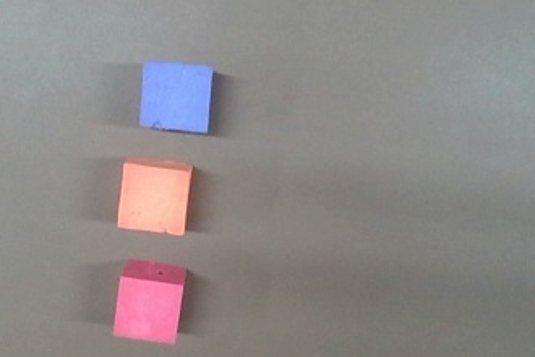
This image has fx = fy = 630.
- estimated 3D distance, the block at <175, 90> to the pinkish-red cube at <149, 294>: 191 millimeters
- lens-to-block at <175, 90> distance: 561 millimeters
- the pinkish-red cube at <149, 294> aperture needed: 58 millimeters
- width of the block at <175, 90>: 62 millimeters
